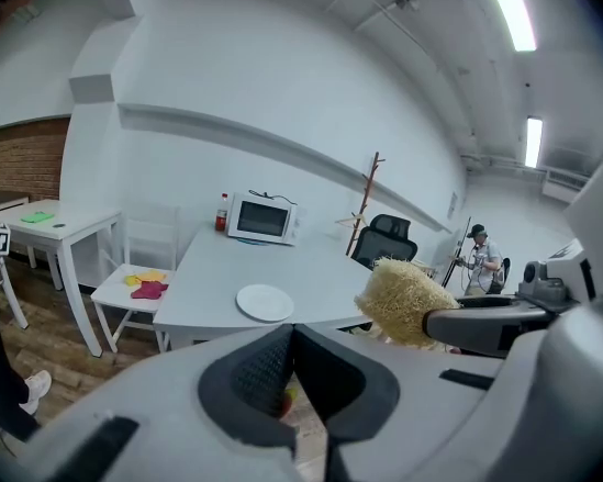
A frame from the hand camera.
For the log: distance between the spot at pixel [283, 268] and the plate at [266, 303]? 271 millimetres.
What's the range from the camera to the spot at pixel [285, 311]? 403 millimetres.
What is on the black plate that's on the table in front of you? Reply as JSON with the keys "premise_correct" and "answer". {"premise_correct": false, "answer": "The plate on the table is white, not black, and it is empty."}
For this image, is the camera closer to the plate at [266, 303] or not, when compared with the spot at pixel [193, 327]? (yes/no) No.
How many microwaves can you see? There is one microwave.
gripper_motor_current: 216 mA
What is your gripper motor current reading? 216 mA
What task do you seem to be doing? Possibly cleaning a plate with a loofah-like sponge
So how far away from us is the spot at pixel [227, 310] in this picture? 349 millimetres.
